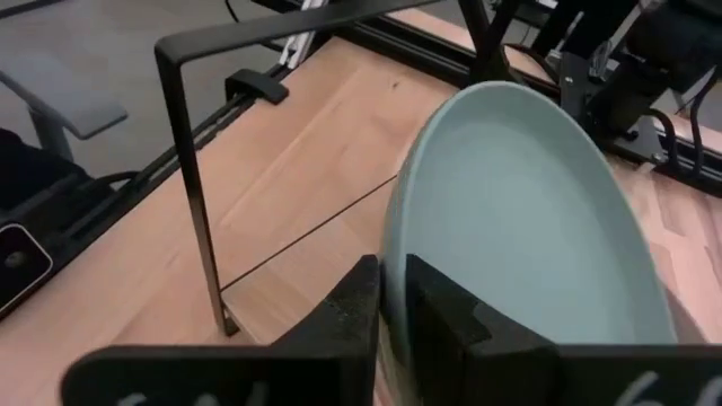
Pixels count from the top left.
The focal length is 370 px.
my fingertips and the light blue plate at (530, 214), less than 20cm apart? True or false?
True.
